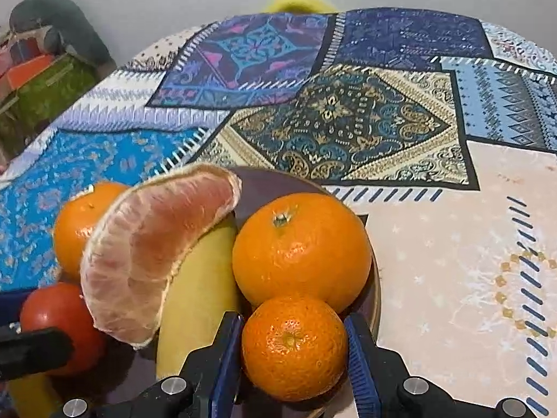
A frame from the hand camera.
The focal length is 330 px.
Splitting the image down the middle, would the left piece hold less or more of the tomato at [59, 305] than the right piece? Answer: More
Which word wrongly describes where the tomato at [59, 305] is relative to the small orange at [293, 339], right or left? Answer: Right
